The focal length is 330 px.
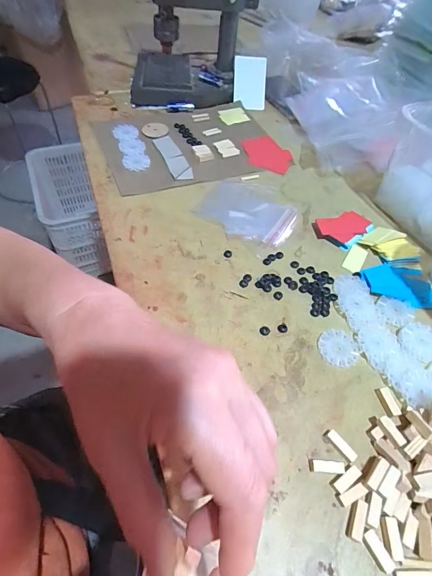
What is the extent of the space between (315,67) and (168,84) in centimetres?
29.9

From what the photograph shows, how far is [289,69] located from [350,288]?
59.3cm

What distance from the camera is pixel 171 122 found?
57.5 cm

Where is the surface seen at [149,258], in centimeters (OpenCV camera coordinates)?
(-7.8, -3.5, 38.1)

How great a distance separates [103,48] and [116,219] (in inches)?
22.96

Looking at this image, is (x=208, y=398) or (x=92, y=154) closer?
(x=208, y=398)

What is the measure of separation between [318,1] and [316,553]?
1434 millimetres

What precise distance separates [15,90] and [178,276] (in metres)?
1.184

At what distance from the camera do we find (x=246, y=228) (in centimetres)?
42.3

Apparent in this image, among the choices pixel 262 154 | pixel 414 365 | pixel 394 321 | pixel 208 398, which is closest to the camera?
pixel 208 398

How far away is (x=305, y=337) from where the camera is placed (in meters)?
0.339

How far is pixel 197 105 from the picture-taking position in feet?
1.977

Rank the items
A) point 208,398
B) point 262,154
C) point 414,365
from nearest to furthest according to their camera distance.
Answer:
point 208,398
point 414,365
point 262,154

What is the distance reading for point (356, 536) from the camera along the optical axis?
0.233 m

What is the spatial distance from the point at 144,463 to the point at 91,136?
521 millimetres

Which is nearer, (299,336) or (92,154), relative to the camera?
(299,336)

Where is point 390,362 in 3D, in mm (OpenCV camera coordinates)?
(169, 72, 318)

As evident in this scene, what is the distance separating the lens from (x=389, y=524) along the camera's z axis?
0.788 ft

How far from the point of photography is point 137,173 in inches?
18.90

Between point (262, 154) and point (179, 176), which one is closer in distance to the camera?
point (179, 176)

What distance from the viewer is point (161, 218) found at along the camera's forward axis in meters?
0.429

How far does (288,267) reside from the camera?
1.299 feet

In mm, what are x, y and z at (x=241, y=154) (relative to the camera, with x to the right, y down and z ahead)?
(41, -219, 539)
